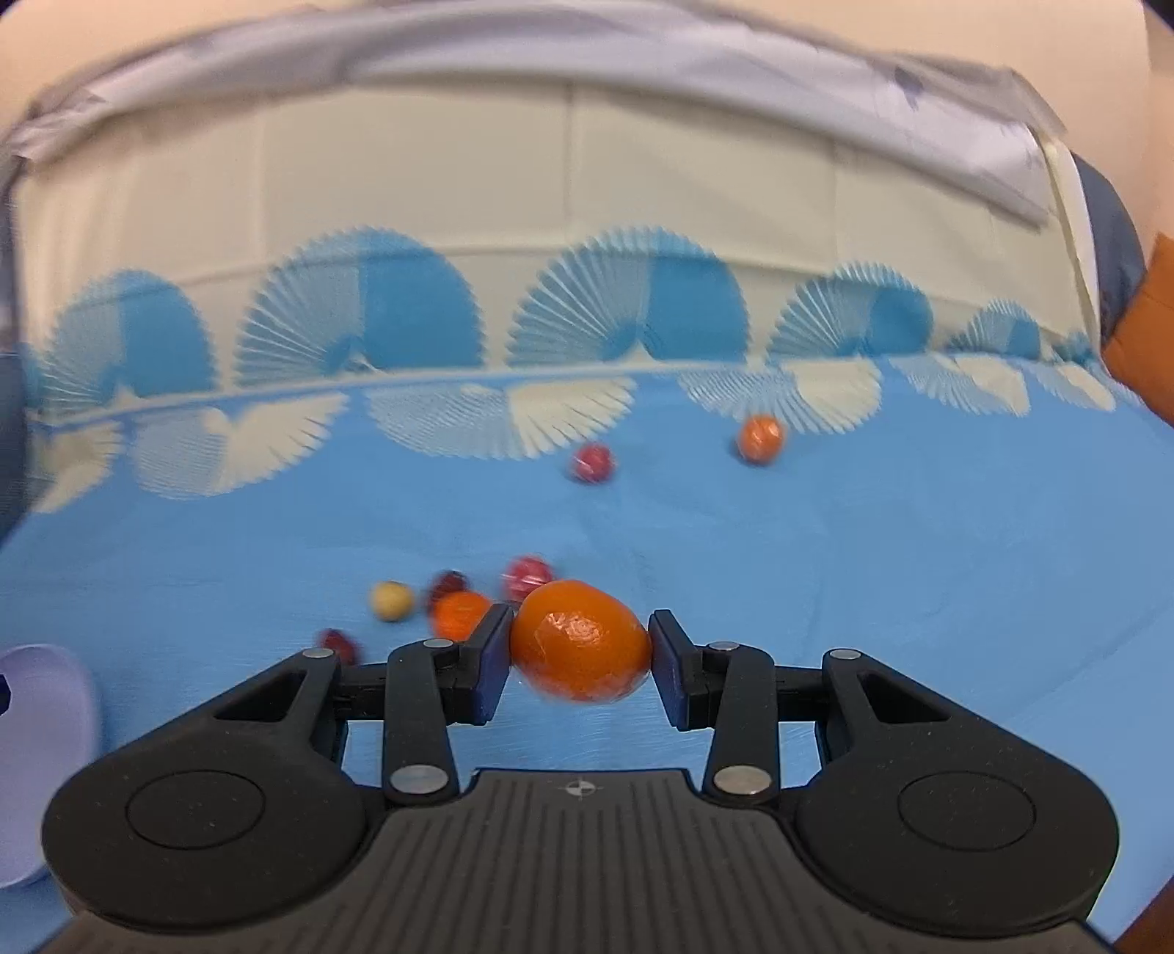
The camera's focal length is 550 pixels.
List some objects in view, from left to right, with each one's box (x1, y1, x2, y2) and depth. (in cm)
1. red fruit: [318, 628, 359, 666], 29.1 cm
2. yellow fruit: [369, 581, 414, 622], 31.8 cm
3. red fruit: [427, 570, 469, 615], 33.3 cm
4. red fruit: [503, 555, 555, 602], 33.1 cm
5. red fruit: [572, 443, 614, 484], 42.8 cm

